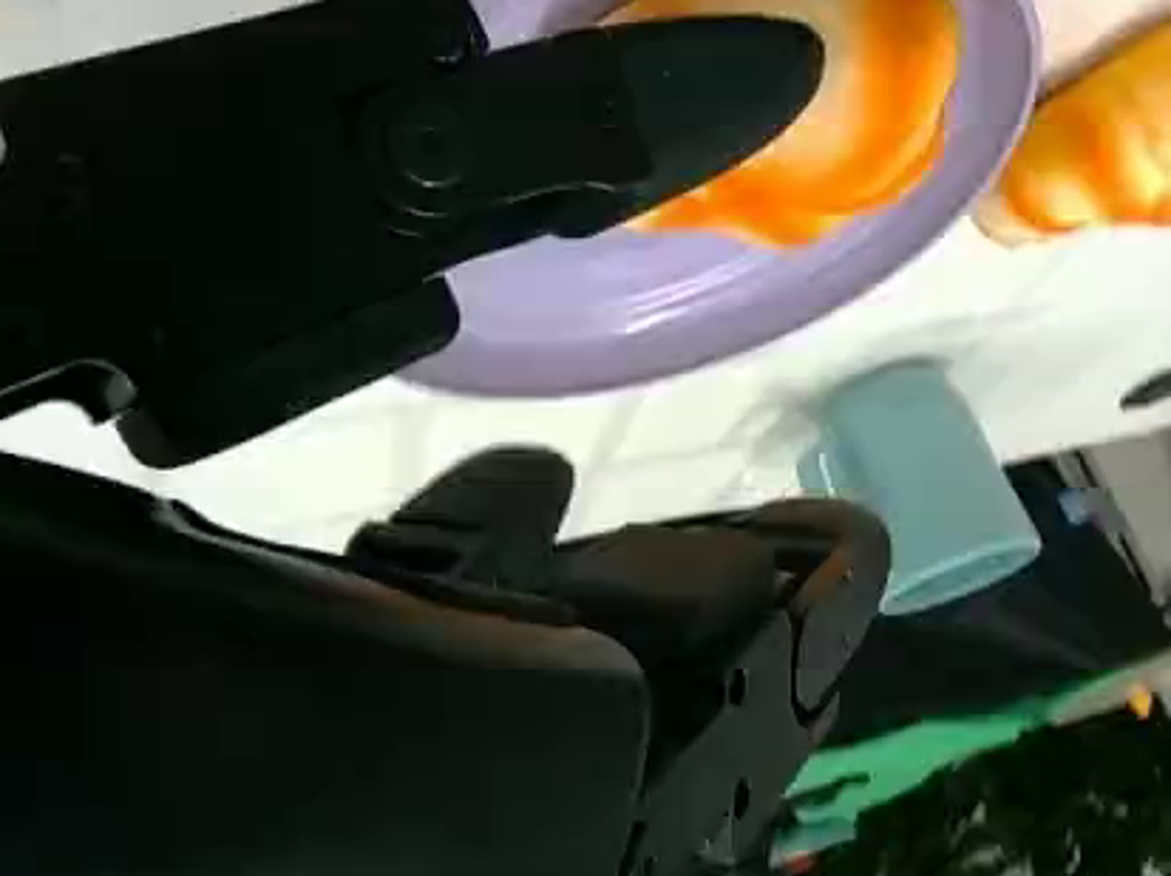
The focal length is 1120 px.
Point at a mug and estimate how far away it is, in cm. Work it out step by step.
Pixel: (903, 452)
Opposite edges: (849, 380), (966, 594)
Size in pixels = √((966 - 849)² + (594 - 380)²) = 244 px
Physical size ≈ 11.1 cm
Distance = focal length · physical size / size in pixels = 1120 · 11.1 / 244 = 51.0 cm
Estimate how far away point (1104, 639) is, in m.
1.13
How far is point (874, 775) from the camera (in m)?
1.16
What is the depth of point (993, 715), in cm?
105.5
